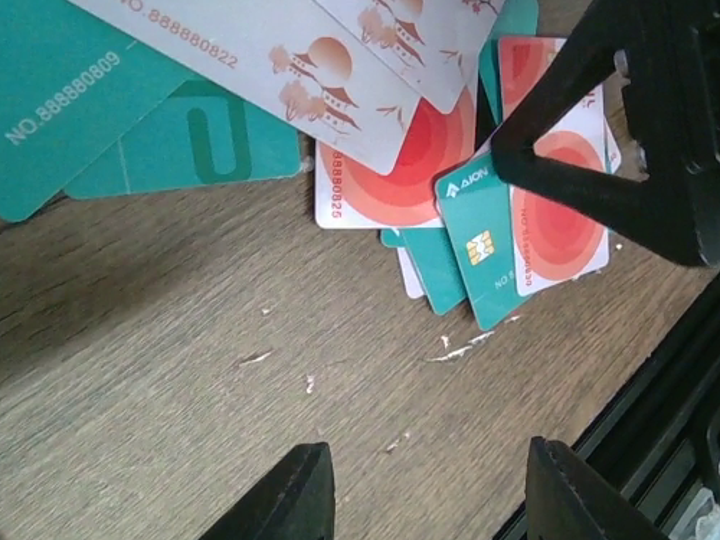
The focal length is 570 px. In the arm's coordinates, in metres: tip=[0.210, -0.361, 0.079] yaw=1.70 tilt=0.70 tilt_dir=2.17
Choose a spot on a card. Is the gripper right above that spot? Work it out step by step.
Card: pixel (244, 28)
Where the gripper would land: (271, 371)
Error right in the picture ≈ -0.006 m
Error up in the picture ≈ 0.085 m
Picture right, in the arm's axes = (cos(yaw), sin(yaw)) = (cos(1.70), sin(1.70)) = (-0.129, 0.992)
Picture up, in the arm's axes = (-sin(yaw), cos(yaw)) = (-0.992, -0.129)
Move = error right × picture right + error up × picture up = -0.006 × (-0.129, 0.992) + 0.085 × (-0.992, -0.129) = (-0.084, -0.017) m
Target = tip + move = (0.210, -0.361) + (-0.084, -0.017) = (0.126, -0.378) m
Length of the move = √((-0.084)² + (-0.017)²) = 0.086 m
Lined up (within 0.02 m)? 0.086 ≥ 0.02, so no
